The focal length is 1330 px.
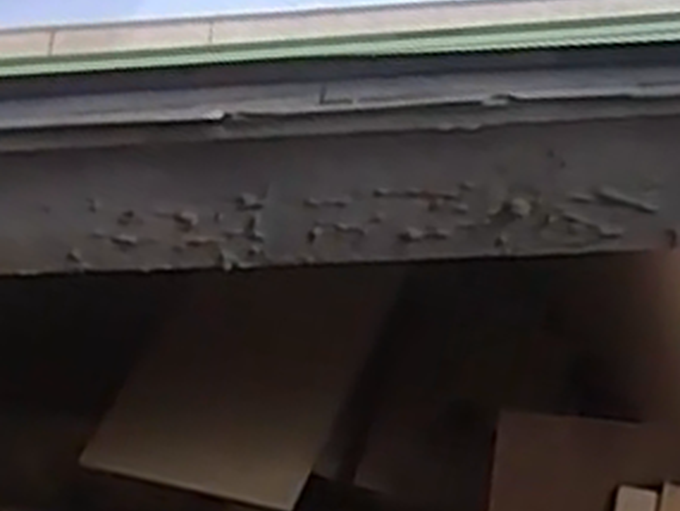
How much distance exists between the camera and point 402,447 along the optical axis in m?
1.29

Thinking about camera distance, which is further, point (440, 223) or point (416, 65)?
point (440, 223)

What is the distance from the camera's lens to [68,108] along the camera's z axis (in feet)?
2.66

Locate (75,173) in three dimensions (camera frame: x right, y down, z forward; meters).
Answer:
(-0.167, -0.052, 0.845)

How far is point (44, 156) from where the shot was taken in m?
0.83

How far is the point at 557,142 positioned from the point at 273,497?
1.883 ft

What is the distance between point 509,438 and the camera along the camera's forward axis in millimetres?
1180

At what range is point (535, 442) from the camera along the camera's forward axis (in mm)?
1179

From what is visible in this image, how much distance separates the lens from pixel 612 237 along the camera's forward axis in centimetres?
90.3

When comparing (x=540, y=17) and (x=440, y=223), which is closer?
(x=540, y=17)

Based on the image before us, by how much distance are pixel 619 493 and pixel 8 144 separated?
2.041 feet

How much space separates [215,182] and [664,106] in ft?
0.93

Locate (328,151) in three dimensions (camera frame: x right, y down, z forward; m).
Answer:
(-0.008, -0.064, 0.830)

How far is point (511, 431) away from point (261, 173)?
44.5 cm

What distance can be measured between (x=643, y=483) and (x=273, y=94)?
1.793 feet

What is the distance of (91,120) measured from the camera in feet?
2.67

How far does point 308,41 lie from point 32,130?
0.18 metres

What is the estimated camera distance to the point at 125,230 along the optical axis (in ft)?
2.92

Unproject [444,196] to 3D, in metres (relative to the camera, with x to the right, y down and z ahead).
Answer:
(0.068, -0.038, 0.870)

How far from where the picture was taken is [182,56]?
0.80 metres
